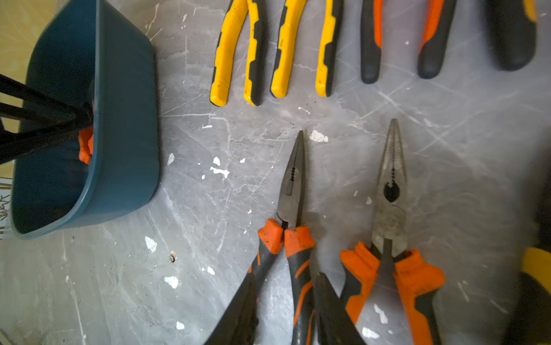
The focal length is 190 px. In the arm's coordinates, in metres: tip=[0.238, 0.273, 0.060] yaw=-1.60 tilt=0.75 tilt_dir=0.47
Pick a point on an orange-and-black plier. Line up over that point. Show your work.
Orange-and-black plier: pixel (282, 231)
Spot straight below the gripper: (304, 266)
Offset right in the image: about -0.018 m
Offset up in the image: about 0.019 m
Image right, in the arm's axes = (cos(yaw), sin(yaw)) = (cos(-1.60), sin(-1.60)) = (-0.029, -1.000)
Image up, in the arm's axes = (-sin(yaw), cos(yaw)) = (1.000, -0.029)
Move = offset right * image right + offset up * image up = -0.018 * (-0.029, -1.000) + 0.019 * (1.000, -0.029) = (0.020, 0.017) m
Goal = tip + move = (0.238, 0.273) + (0.020, 0.017) = (0.258, 0.290) m
Distance to move = sqrt(0.020^2 + 0.017^2) = 0.026 m
Lined up to begin with (within 0.02 m)? 0.026 >= 0.02, so no
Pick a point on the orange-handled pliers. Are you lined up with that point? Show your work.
Orange-handled pliers: pixel (419, 278)
Spot straight below the gripper: (304, 266)
Offset right in the image: about 0.063 m
Offset up in the image: about 0.002 m
Image right, in the arm's axes = (cos(yaw), sin(yaw)) = (cos(-1.60), sin(-1.60)) = (-0.029, -1.000)
Image up, in the arm's axes = (-sin(yaw), cos(yaw)) = (1.000, -0.029)
Move = offset right * image right + offset up * image up = 0.063 * (-0.029, -1.000) + 0.002 * (1.000, -0.029) = (0.000, -0.063) m
Goal = tip + move = (0.238, 0.273) + (0.000, -0.063) = (0.238, 0.210) m
Distance to move = sqrt(0.000^2 + (-0.063)^2) = 0.063 m
Lined up (within 0.02 m)? 0.063 >= 0.02, so no
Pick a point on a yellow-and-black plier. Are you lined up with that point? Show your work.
Yellow-and-black plier: pixel (253, 94)
Spot straight below the gripper: (304, 266)
Offset right in the image: about -0.045 m
Offset up in the image: about 0.126 m
Image right, in the arm's axes = (cos(yaw), sin(yaw)) = (cos(-1.60), sin(-1.60)) = (-0.029, -1.000)
Image up, in the arm's axes = (-sin(yaw), cos(yaw)) = (1.000, -0.029)
Move = offset right * image right + offset up * image up = -0.045 * (-0.029, -1.000) + 0.126 * (1.000, -0.029) = (0.127, 0.041) m
Goal = tip + move = (0.238, 0.273) + (0.127, 0.041) = (0.365, 0.314) m
Distance to move = sqrt(0.127^2 + 0.041^2) = 0.133 m
Lined up (within 0.02 m)? 0.133 >= 0.02, so no
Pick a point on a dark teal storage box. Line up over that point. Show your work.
Dark teal storage box: pixel (90, 189)
Spot straight below the gripper: (304, 266)
Offset right in the image: about -0.160 m
Offset up in the image: about 0.047 m
Image right, in the arm's axes = (cos(yaw), sin(yaw)) = (cos(-1.60), sin(-1.60)) = (-0.029, -1.000)
Image up, in the arm's axes = (-sin(yaw), cos(yaw)) = (1.000, -0.029)
Move = offset right * image right + offset up * image up = -0.160 * (-0.029, -1.000) + 0.047 * (1.000, -0.029) = (0.052, 0.159) m
Goal = tip + move = (0.238, 0.273) + (0.052, 0.159) = (0.290, 0.432) m
Distance to move = sqrt(0.052^2 + 0.159^2) = 0.167 m
Lined up to begin with (within 0.02 m)? 0.167 >= 0.02, so no
